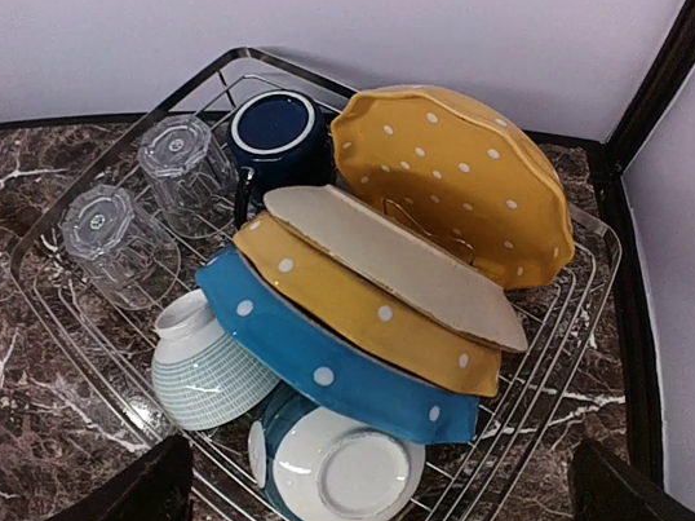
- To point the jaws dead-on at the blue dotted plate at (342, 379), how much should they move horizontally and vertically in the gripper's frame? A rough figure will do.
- Shift 2 centimeters to the left and 4 centimeters down.
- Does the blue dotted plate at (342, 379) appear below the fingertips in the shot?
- No.
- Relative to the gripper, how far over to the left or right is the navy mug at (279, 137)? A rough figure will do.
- Something like 8 centimeters to the left.
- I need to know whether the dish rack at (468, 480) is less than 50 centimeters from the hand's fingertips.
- yes
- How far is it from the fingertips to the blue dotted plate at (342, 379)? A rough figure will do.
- roughly 9 centimeters
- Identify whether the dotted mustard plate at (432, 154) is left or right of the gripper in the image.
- Pretty sure it's right.
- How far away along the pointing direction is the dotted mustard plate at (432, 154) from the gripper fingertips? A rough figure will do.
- The dotted mustard plate at (432, 154): 23 centimeters.
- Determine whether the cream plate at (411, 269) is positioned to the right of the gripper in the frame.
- yes
